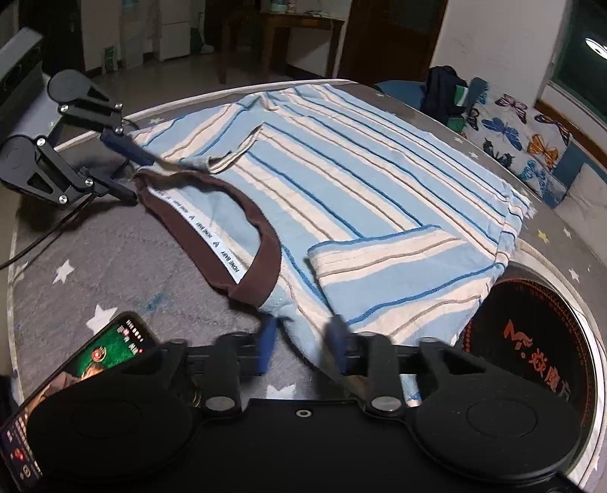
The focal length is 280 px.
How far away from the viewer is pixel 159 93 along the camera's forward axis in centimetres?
200.7

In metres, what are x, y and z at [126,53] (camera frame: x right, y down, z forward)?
(-2.478, -2.792, 2.573)

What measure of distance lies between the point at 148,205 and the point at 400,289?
22.6cm

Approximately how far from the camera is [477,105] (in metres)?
1.229

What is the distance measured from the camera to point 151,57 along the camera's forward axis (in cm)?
286.2

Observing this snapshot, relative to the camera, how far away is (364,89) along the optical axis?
0.560 meters

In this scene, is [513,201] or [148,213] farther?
[513,201]

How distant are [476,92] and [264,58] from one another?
58.20 inches

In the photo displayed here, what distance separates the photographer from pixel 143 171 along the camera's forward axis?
0.238 metres

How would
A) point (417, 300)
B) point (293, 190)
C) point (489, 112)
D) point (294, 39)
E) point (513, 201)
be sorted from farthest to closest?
point (294, 39)
point (489, 112)
point (513, 201)
point (293, 190)
point (417, 300)

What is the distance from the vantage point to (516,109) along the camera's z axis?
1088mm

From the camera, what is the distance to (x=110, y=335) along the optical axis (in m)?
0.153

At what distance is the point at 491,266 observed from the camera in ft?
0.729

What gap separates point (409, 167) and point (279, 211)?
176mm

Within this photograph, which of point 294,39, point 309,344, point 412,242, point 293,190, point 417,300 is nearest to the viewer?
point 309,344

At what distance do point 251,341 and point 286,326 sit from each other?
0.070 meters

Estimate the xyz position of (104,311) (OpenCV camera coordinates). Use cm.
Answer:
(-14.9, 4.2, 16.8)

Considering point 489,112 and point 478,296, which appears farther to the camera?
point 489,112

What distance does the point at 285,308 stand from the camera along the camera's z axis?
0.169m

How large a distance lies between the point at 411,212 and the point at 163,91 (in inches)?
106.95

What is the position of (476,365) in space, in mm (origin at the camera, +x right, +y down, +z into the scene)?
(50, 33, 67)

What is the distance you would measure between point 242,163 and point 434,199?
200mm
